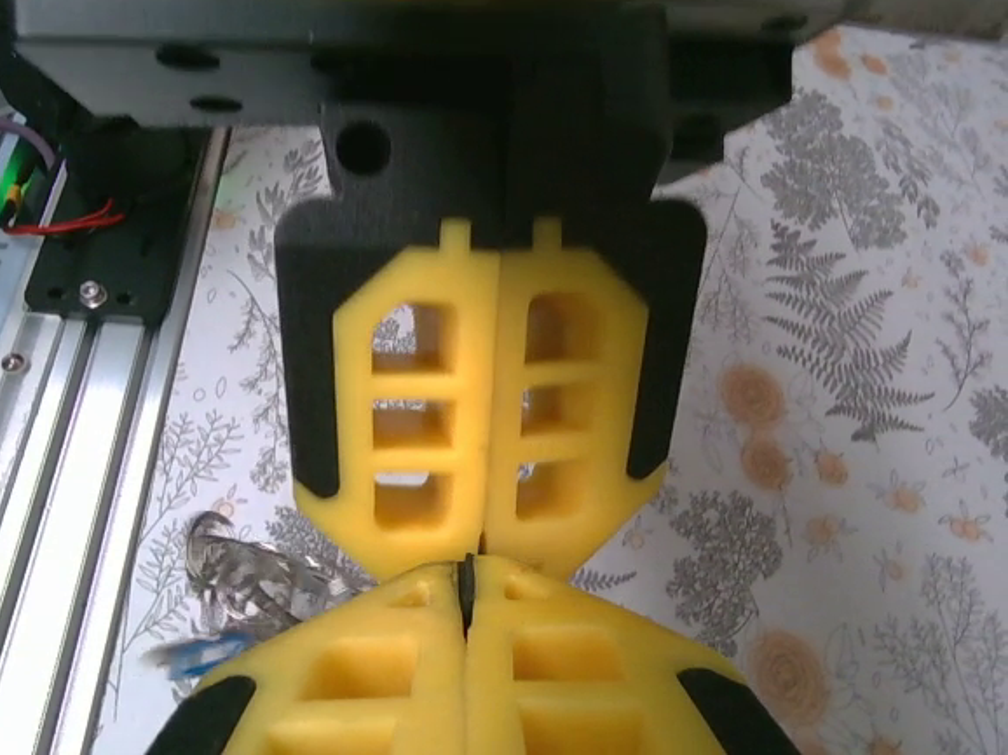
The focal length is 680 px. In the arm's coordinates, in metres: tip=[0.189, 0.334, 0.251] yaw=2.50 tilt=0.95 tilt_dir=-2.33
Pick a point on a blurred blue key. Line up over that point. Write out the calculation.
Blurred blue key: pixel (203, 652)
Where the gripper would land: (375, 673)
Offset right in the picture: about -0.075 m
Offset up in the picture: about 0.009 m
Picture right, in the arm's axes = (cos(yaw), sin(yaw)) = (cos(2.50), sin(2.50)) = (-0.801, 0.598)
Picture up, in the arm's axes = (-sin(yaw), cos(yaw)) = (-0.598, -0.801)
Move = offset right * picture right + offset up * picture up = -0.075 * (-0.801, 0.598) + 0.009 * (-0.598, -0.801) = (0.055, -0.052) m
New position = tip + move = (0.189, 0.334) + (0.055, -0.052) = (0.244, 0.282) m
Length of the move = sqrt(0.055^2 + (-0.052)^2) = 0.076 m
Lined up already (within 0.02 m)? 0.076 >= 0.02, so no
